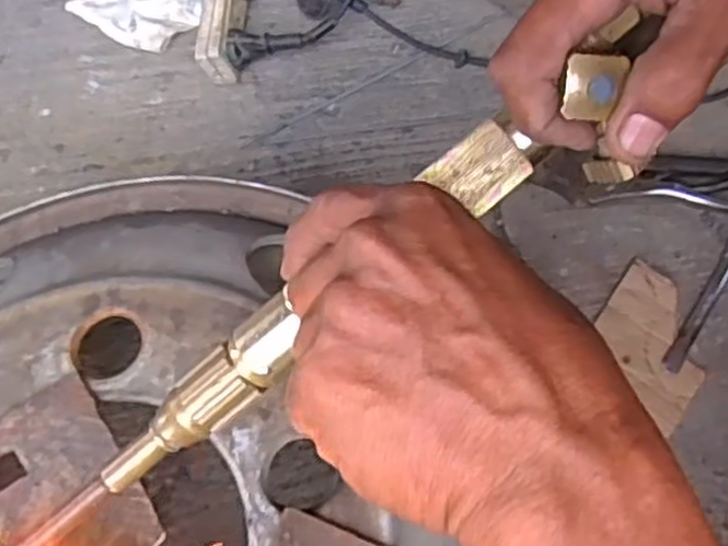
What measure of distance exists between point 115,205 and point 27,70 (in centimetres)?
33.4

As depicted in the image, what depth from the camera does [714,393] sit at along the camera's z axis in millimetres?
609

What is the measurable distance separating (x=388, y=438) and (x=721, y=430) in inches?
19.10

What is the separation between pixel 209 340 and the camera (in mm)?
424

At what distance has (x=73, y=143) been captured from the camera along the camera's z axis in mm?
727

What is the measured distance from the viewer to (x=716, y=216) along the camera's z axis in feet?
2.166

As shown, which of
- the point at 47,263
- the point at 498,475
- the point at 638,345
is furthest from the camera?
the point at 638,345

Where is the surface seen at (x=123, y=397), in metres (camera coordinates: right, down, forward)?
(-0.117, 0.059, 0.419)

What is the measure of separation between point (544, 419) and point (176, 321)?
27.4cm

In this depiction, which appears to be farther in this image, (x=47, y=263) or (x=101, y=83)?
(x=101, y=83)

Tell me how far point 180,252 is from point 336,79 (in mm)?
335

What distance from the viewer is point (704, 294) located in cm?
63.4

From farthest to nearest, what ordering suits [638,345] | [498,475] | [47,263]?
[638,345] → [47,263] → [498,475]

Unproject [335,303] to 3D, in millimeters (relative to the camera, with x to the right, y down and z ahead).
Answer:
(-7, 7, 221)

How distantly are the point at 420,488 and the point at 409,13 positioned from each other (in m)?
0.631

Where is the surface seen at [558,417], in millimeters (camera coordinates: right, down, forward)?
(49, 35, 199)

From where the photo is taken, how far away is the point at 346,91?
72.9 cm

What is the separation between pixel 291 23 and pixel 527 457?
0.653 m

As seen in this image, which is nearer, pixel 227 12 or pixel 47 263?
pixel 47 263

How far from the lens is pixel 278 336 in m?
0.301

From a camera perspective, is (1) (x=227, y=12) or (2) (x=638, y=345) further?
(1) (x=227, y=12)

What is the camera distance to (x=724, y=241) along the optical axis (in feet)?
2.169

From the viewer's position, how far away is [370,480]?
21.6 centimetres
